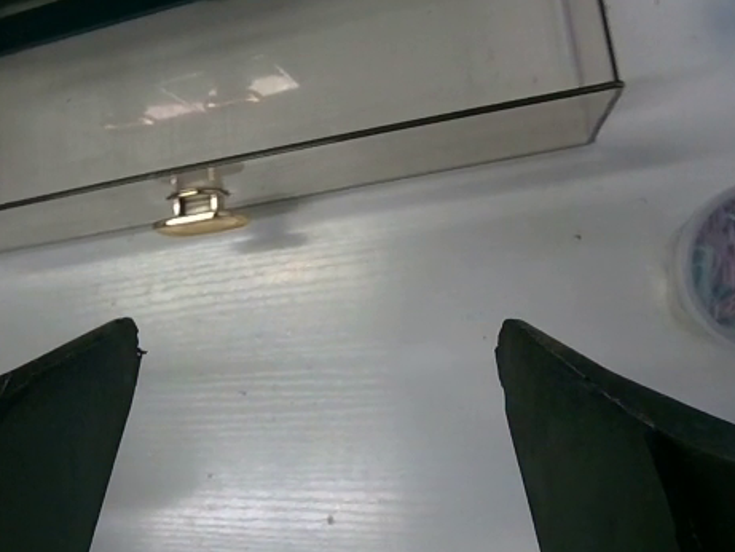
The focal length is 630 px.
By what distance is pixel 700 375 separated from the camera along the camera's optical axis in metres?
0.252

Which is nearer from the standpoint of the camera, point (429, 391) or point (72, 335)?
point (429, 391)

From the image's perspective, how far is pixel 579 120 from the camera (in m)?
0.236

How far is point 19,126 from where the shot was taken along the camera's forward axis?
33.1cm

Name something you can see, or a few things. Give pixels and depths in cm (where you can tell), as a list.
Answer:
- gold knob (198, 208): 25.6 cm
- clear pulled-out drawer (228, 115)

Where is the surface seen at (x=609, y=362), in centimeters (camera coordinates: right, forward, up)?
(9.8, 25.9, -3.5)

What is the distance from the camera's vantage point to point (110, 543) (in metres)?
0.300

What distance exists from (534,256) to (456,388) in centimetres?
6.5

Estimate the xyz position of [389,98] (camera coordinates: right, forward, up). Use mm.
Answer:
(10, 288, 82)

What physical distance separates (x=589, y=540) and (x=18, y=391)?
0.091 meters

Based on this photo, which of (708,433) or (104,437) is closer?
(708,433)

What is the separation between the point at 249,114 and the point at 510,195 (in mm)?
131

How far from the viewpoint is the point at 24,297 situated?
32.2 centimetres

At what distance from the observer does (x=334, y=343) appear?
0.285 metres

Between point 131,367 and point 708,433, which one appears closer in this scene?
point 708,433

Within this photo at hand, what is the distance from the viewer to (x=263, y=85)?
0.301 m

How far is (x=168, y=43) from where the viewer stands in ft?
1.032

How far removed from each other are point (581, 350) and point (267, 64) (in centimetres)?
19.6
